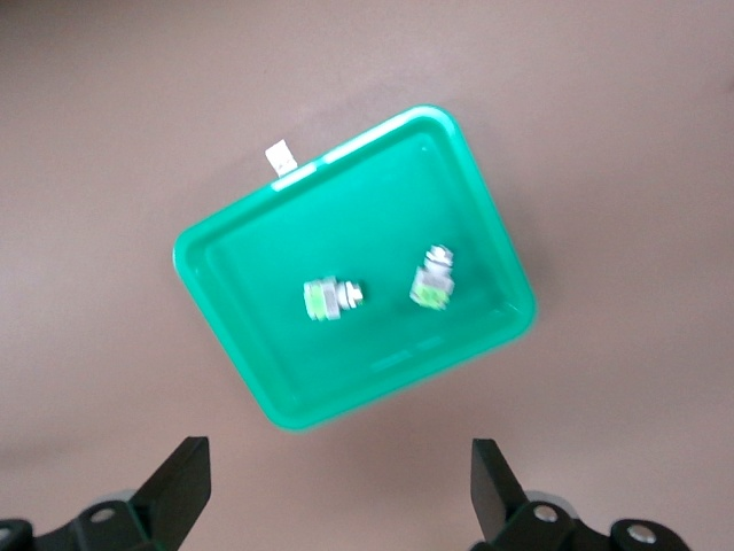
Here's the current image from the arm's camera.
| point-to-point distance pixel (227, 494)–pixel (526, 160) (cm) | 55.3 |
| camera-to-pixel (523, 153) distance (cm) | 45.8 |
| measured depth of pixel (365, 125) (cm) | 45.9 |
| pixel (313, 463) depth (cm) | 56.6 |
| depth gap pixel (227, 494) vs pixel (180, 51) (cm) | 13.5 |
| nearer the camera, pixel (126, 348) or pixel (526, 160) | pixel (526, 160) |
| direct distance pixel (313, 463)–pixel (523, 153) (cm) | 44.5 |
